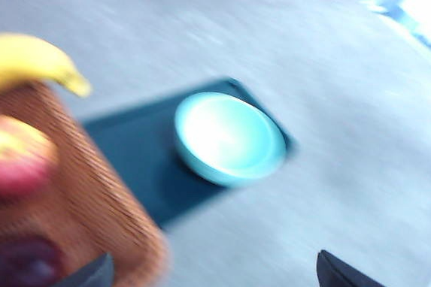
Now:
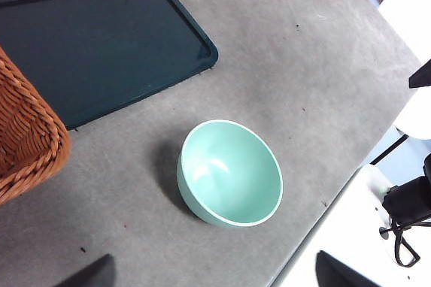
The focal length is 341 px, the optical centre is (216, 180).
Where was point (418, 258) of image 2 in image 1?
out of view
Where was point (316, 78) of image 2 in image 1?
[393, 156]
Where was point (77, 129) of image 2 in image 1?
[164, 229]
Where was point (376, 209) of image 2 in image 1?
out of view
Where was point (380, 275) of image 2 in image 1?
out of view
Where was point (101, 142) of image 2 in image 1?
[186, 241]
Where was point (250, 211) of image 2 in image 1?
out of view
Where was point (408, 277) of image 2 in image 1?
out of view
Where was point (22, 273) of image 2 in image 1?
out of view
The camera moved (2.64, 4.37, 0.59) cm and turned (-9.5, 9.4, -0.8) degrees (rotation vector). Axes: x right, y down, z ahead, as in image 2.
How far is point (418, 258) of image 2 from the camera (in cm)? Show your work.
Same point in image 1: out of view, so can't triangulate
Estimated depth ≈ 51.7 cm
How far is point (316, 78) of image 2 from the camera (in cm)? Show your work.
Same point in image 1: (393, 156)
Lens distortion: small
Without the rotation = (393, 156) rotated by (9.5, -9.4, 0.8) degrees = (331, 104)
Disparity in y = 104 − 78 = 26 px
Pixels from centre = 104 − 180 = -76 px
Depth = (focal length × move down − pixels from centre × move ahead) ÷ disparity = (341 × 4.37 − (-76) × 0.59) ÷ 26 = (1490.17 − (-44.84)) ÷ 26 = 1535.01 ÷ 26 = 59.0 cm
